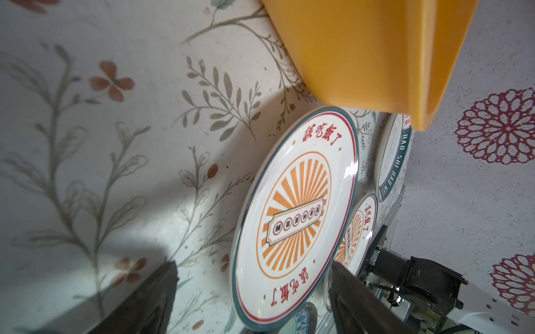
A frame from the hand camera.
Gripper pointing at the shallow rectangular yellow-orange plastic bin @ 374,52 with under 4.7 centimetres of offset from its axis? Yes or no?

no

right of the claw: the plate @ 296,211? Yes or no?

yes

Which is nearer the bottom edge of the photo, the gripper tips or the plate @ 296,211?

the gripper tips

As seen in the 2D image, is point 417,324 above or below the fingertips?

below

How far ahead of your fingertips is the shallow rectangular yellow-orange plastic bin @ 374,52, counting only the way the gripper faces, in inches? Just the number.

0.8

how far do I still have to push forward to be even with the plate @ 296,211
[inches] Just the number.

2.5

